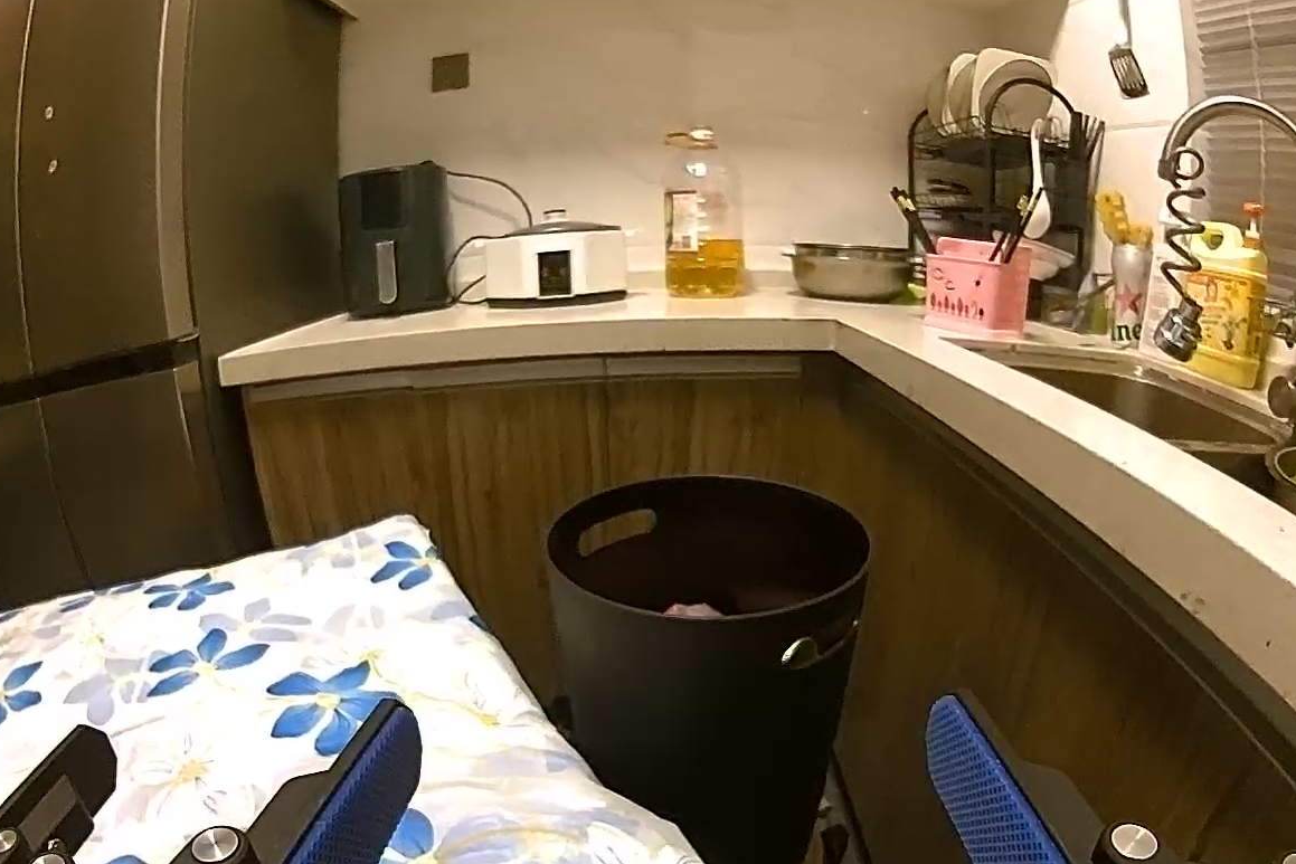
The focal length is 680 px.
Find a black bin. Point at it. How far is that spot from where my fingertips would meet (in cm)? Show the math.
Where the fingertips would meet: at (680, 709), depth ≈ 12.9 cm
Black bin: at (711, 720), depth ≈ 39.5 cm
Forward = object depth - fingertip depth = 39.5 - 12.9 = 26.6 cm
Right of the fingertips ≈ 2.1 cm
Down from the fingertips ≈ 8.2 cm
Distance = sqrt(forward^2 + right^2 + down^2) = sqrt(26.6^2 + 2.1^2 + 8.2^2) = 27.9 cm
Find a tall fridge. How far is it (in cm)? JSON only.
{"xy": [121, 437], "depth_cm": 81.8}
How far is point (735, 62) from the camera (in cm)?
125.9
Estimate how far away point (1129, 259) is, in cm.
86.4
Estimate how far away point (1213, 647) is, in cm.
27.7
